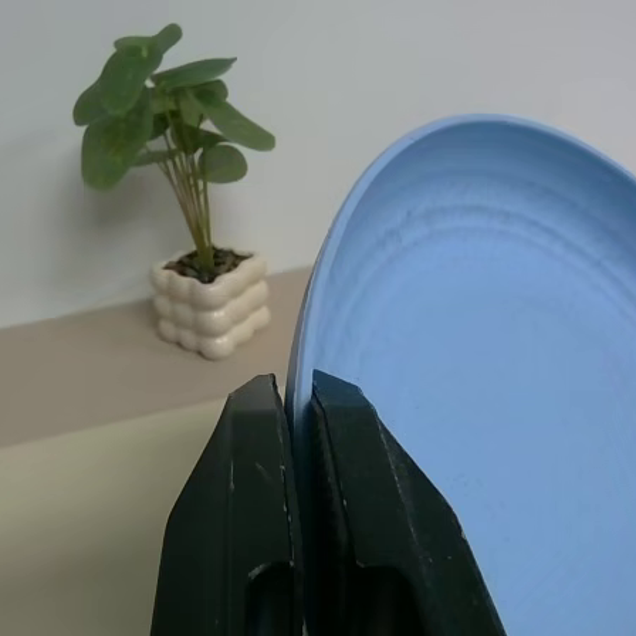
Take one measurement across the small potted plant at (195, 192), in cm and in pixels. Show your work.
Actual size ≈ 27.6 cm
Opposite edges: (119, 39), (261, 326)
Size in the image = √((261 − 119)² + (326 − 39)²) = 320 px
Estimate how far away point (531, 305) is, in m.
0.161
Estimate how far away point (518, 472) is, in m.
0.133
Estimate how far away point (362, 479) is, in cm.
6.8
